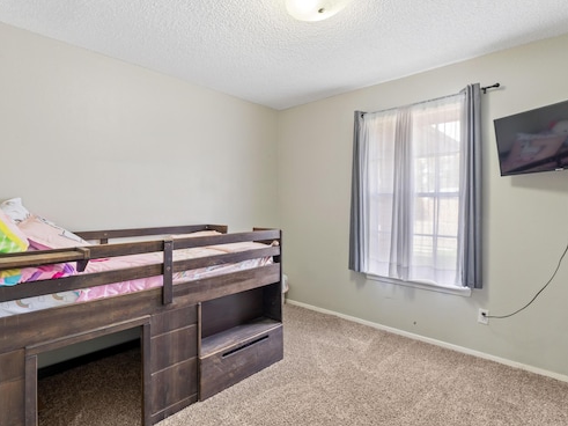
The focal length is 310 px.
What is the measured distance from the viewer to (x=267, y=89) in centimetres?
322

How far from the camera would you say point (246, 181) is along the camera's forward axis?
142 inches

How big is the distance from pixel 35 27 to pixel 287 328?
10.00ft

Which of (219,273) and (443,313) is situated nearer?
(219,273)

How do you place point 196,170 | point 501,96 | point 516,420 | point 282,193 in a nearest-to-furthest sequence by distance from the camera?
point 516,420 → point 501,96 → point 196,170 → point 282,193

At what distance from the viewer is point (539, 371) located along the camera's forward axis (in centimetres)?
223

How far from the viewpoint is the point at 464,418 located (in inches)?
69.5

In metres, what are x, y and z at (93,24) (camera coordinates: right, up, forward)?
(-1.25, 1.24, 2.04)

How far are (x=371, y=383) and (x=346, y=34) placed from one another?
7.77ft

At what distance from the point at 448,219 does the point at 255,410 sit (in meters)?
2.01

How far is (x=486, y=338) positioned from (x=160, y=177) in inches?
119

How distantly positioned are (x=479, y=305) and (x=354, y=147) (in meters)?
1.75

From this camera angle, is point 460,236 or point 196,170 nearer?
point 460,236

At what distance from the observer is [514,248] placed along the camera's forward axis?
7.61 feet

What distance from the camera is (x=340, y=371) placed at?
2265mm

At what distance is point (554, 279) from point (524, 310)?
31cm

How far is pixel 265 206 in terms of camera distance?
383 centimetres

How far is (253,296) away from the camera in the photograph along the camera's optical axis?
2.52 meters

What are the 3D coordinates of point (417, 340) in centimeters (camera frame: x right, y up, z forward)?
(117, -112, 277)

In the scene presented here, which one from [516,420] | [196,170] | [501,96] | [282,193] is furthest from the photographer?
[282,193]

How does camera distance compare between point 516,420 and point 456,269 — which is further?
point 456,269

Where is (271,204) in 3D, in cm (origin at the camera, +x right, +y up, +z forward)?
(-16, 11, 389)

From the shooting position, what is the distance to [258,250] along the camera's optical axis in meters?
2.31
